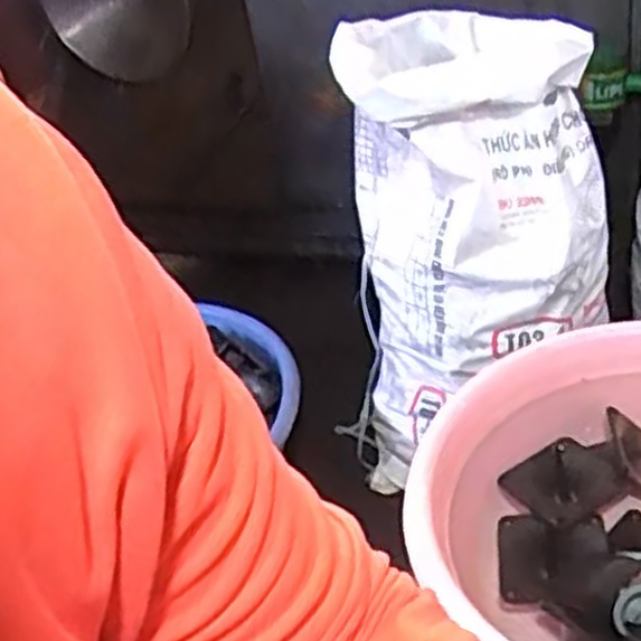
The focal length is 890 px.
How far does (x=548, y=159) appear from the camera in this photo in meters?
1.251

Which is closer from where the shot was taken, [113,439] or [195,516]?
[113,439]

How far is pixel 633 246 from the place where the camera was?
1.445 metres

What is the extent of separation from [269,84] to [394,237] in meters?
0.841

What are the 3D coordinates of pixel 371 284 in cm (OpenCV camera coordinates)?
(8.3, -5.8, 142.9)

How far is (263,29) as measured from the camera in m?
1.933

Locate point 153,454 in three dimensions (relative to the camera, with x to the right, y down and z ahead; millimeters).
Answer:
(-41, 33, 227)

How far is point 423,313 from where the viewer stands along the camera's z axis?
1.370 metres

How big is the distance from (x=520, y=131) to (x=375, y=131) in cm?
21.9

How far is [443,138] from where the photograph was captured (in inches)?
50.21

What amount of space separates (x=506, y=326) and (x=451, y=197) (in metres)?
0.206

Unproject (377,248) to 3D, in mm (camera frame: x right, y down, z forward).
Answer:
(90, -113, 1399)

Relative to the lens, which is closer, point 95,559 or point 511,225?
point 95,559

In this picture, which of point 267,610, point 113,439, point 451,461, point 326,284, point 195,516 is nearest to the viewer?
point 113,439

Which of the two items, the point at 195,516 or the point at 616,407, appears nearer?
the point at 195,516

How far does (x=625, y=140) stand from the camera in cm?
142.3

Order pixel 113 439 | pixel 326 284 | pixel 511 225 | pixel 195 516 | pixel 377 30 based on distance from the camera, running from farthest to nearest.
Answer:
pixel 326 284 → pixel 377 30 → pixel 511 225 → pixel 195 516 → pixel 113 439

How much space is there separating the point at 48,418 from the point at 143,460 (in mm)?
30

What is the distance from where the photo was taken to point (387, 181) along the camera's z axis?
1.362m

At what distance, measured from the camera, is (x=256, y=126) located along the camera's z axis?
7.358 ft

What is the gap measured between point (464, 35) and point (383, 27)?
0.134 m

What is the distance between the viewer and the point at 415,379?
4.670 feet

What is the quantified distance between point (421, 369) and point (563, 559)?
71.4 cm
